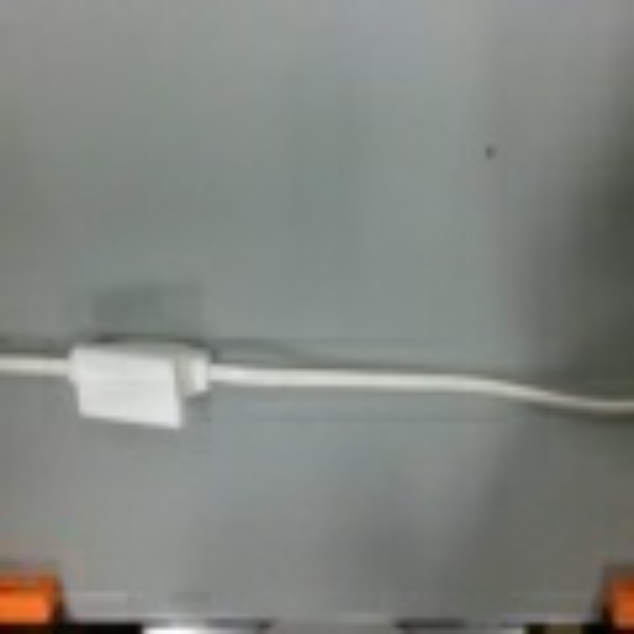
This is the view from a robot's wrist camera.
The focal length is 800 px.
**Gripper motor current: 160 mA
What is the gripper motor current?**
160 mA

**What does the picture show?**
A white cable with a small boxy white piece along it lies across a plain grey surface, with orange parts at the bottom corners.

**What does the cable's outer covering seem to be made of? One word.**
Plastic

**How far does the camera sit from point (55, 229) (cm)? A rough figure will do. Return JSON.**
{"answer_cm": 33}

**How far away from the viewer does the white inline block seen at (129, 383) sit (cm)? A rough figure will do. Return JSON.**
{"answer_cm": 32}

